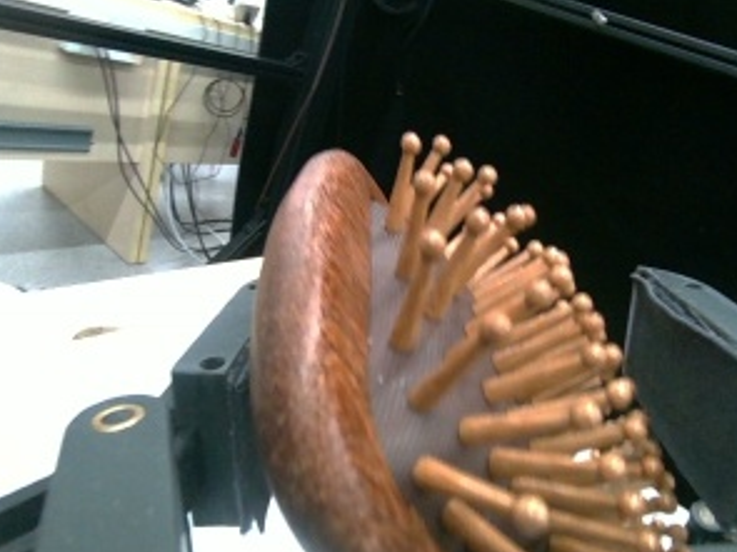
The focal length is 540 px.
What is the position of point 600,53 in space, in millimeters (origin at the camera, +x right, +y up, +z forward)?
(462, 442, 1040)

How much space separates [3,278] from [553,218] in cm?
134.0

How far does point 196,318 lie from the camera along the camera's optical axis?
0.462 m

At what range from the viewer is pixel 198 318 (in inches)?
18.26

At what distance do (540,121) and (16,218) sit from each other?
1.503 metres

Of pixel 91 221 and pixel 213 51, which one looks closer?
pixel 213 51

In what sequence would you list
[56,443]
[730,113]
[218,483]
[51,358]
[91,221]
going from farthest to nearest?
1. [91,221]
2. [730,113]
3. [51,358]
4. [56,443]
5. [218,483]

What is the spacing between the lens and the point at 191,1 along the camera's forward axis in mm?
1478

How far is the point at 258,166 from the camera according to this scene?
4.643 ft

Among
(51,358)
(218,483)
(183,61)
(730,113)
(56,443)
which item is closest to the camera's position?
(218,483)

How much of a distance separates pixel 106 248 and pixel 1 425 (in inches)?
58.38

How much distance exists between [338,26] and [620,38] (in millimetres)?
638

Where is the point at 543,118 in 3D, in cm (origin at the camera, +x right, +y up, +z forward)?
(38.4, 34.4, 115.7)

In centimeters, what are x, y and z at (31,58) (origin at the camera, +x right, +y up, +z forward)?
(-70.9, 45.9, 119.6)

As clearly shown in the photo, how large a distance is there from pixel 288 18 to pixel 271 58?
9.8cm

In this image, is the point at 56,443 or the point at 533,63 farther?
the point at 533,63

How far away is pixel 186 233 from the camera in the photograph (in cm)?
187.0

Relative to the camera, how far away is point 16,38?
1.156 meters

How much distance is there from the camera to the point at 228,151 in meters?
1.673

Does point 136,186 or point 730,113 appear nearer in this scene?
point 730,113

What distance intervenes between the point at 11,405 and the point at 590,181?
1072 mm

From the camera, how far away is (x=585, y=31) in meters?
1.050

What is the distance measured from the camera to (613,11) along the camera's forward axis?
3.271 ft
